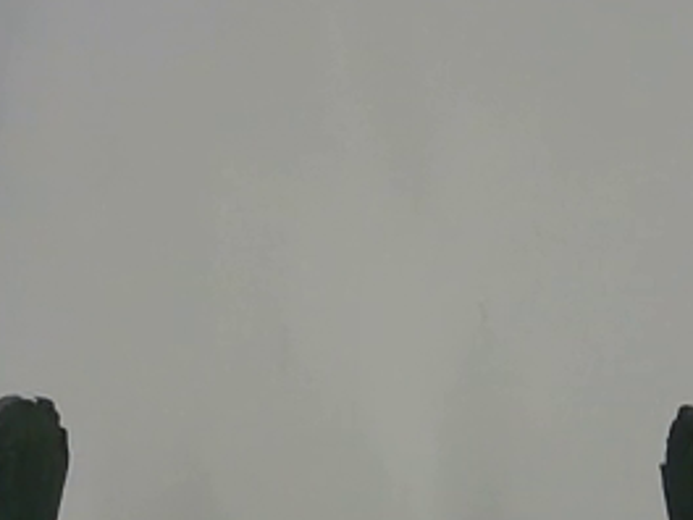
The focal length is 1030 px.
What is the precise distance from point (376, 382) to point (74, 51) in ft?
0.863

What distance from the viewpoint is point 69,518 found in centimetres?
41.3

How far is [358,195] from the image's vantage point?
479 mm

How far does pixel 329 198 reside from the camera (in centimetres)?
48.1

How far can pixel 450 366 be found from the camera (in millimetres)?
424

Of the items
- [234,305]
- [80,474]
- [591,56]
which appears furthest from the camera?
[591,56]

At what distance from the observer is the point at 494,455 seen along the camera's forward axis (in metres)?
0.400

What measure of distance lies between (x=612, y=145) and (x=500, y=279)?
0.290 feet

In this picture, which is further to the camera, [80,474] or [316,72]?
[316,72]

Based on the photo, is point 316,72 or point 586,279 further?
point 316,72

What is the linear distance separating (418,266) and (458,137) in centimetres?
7.3

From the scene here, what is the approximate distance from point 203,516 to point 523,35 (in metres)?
0.282

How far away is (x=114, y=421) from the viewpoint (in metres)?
0.434

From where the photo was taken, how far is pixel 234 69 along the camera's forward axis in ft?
1.757

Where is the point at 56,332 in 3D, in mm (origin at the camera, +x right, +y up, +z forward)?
(-129, -33, 463)

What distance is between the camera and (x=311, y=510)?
0.399 m

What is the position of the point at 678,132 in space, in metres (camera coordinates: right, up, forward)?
(0.153, 0.058, 0.472)

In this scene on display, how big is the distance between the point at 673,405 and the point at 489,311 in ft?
0.278

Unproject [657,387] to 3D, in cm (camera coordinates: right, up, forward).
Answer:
(12.4, -5.1, 40.4)

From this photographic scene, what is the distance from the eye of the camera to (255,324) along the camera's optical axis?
450 mm

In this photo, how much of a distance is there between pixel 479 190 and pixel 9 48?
275mm

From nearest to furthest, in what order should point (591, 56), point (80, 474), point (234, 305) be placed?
point (80, 474) → point (234, 305) → point (591, 56)
